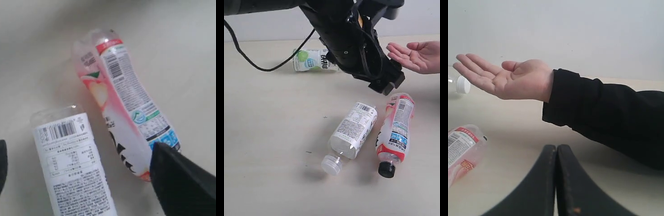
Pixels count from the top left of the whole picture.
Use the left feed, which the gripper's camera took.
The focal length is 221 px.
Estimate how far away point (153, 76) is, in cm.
29.7
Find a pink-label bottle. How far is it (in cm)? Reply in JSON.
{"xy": [125, 96], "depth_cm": 22.9}
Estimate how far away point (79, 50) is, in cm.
24.2
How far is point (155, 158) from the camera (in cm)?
11.4
